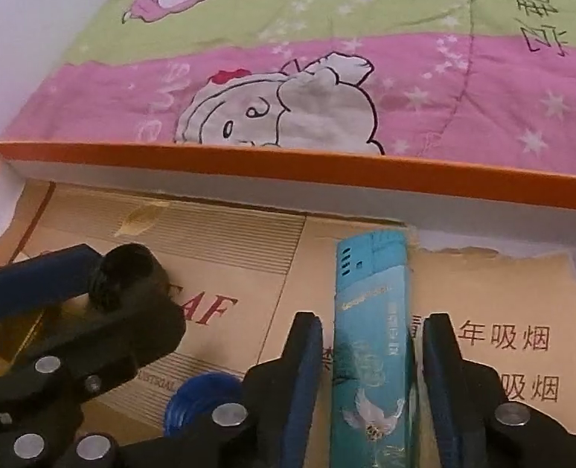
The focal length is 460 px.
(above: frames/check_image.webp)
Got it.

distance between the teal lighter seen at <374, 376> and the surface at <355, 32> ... 0.168 metres
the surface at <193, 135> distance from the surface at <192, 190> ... 0.040 metres
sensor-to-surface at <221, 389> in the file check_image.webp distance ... 0.123 metres
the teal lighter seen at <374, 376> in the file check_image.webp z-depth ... 0.114 metres
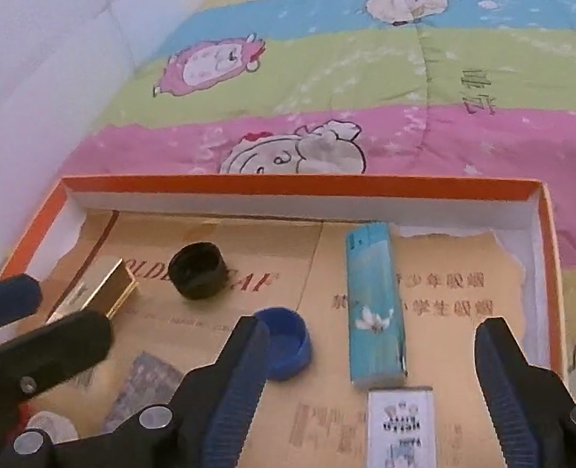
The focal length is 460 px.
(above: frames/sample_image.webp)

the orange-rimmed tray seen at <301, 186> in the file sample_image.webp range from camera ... 0.231 metres
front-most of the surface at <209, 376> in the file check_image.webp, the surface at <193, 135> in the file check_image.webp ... The surface at <209, 376> in the file check_image.webp
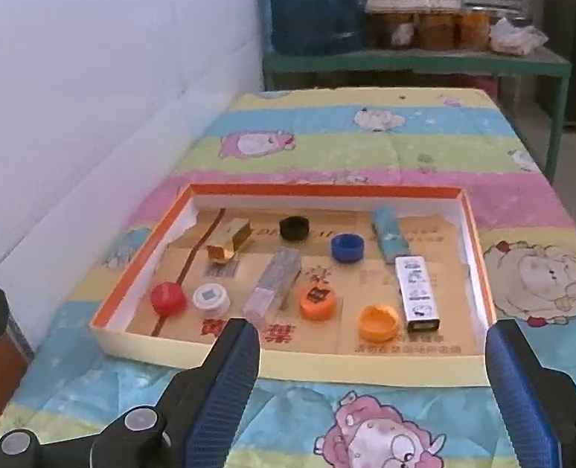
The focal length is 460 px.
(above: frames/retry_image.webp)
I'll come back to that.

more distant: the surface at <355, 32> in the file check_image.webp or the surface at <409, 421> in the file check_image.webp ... The surface at <355, 32> in the file check_image.webp
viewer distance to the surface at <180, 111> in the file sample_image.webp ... 0.370 metres
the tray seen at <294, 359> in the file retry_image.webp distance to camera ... 0.293 metres
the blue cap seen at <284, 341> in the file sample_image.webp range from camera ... 0.190 metres
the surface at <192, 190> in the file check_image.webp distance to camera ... 0.174 metres
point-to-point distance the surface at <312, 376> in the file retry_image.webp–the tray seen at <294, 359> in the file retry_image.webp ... 0.020 metres
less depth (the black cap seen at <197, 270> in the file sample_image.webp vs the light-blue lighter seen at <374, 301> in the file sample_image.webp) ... The light-blue lighter
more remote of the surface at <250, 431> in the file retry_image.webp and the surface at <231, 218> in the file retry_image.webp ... The surface at <231, 218> in the file retry_image.webp
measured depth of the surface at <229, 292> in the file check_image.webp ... 0.154 metres
